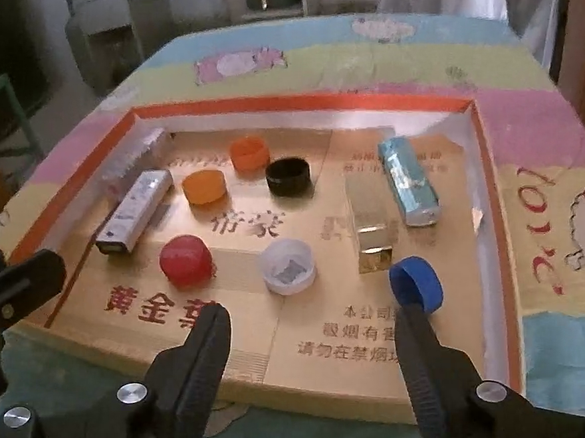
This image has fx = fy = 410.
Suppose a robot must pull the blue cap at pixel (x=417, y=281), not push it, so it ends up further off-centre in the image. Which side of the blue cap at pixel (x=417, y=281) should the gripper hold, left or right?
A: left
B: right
B
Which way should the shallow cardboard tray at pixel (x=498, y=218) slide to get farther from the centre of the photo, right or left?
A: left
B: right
B
